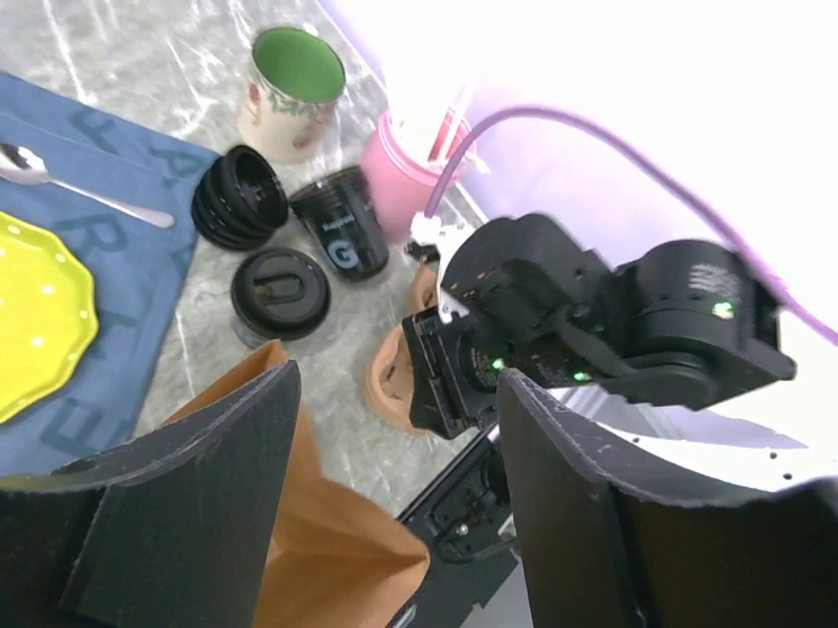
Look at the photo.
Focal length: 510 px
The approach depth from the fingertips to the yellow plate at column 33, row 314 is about 8 in.
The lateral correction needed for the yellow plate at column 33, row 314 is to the left.
